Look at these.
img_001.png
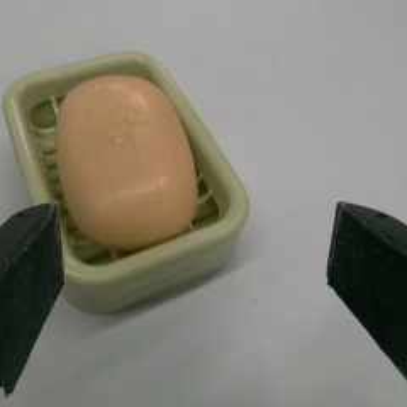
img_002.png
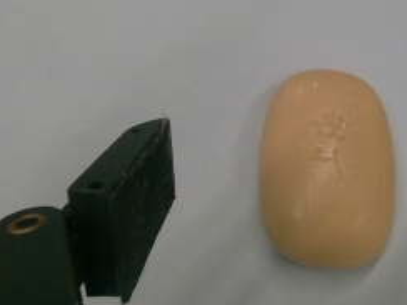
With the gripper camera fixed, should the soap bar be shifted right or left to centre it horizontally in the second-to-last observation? right
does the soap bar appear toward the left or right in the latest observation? right
